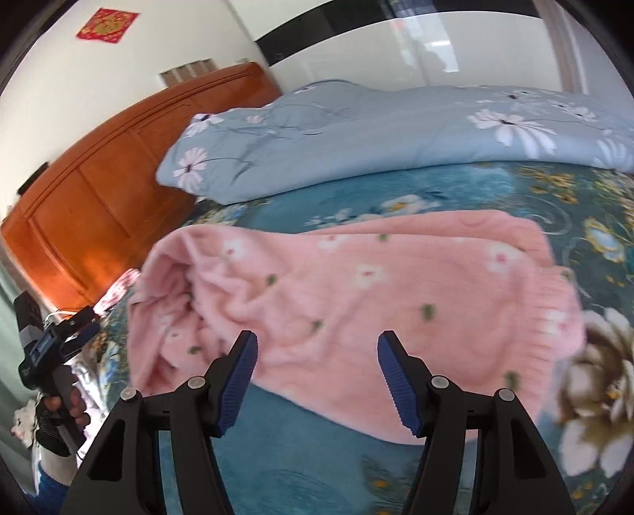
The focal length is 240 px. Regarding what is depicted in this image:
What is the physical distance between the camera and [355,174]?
0.495 metres

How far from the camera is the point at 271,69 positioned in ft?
4.545

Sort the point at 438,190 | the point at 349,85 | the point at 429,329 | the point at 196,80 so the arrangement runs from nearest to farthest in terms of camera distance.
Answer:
the point at 429,329
the point at 438,190
the point at 196,80
the point at 349,85

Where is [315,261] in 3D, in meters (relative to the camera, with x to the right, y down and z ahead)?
(0.000, -0.012, 0.265)

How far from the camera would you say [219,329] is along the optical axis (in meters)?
0.244

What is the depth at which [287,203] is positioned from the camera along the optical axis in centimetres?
55.4

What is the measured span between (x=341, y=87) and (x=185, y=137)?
0.888 meters

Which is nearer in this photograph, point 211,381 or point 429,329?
point 211,381

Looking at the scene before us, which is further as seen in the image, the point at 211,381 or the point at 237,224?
the point at 237,224

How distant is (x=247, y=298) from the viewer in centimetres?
25.5

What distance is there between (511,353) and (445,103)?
0.778 m

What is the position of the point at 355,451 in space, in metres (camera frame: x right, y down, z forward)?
(0.031, 0.141, 0.152)

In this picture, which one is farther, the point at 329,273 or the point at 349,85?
the point at 349,85

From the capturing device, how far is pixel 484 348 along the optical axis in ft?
0.461

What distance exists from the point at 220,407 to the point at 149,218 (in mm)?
998

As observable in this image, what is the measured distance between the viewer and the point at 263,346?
23.3cm

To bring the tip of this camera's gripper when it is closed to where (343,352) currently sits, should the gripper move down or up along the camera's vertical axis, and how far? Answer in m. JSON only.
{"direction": "down", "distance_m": 0.032}

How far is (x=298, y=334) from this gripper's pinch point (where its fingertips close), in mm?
100

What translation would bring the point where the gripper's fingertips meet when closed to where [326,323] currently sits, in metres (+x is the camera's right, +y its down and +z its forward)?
(0.008, 0.010, 0.087)

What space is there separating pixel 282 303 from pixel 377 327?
10.0 cm

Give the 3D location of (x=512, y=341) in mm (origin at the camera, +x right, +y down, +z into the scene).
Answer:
(145, 51, 130)

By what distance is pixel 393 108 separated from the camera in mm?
696

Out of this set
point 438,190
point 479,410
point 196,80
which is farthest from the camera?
point 196,80

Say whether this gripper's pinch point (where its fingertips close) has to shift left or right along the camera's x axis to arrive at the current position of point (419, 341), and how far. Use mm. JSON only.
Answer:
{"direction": "right", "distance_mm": 78}

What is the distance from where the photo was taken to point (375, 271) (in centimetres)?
22.7

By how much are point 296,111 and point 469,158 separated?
0.768m

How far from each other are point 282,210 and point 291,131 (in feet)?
1.516
